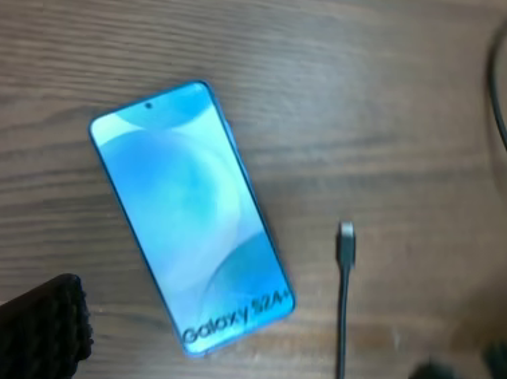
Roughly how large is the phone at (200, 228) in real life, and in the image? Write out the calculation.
Physical span ≈ 15.7 cm
Opposite edges: (145, 99), (247, 334)
Apparent span = √((247 - 145)² + (334 - 99)²) = 256 px
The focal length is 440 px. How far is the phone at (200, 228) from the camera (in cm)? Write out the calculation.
Distance from the camera = focal length × physical span / apparent span = 440 × 15.7 / 256 = 27.0 cm
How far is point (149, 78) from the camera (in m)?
0.26
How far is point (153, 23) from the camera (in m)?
0.26
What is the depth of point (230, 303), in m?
0.27
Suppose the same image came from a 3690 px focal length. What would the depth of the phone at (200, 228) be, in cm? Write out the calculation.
Distance from the camera = focal length × physical span / apparent span = 3690 × 15.7 / 256 = 226.3 cm
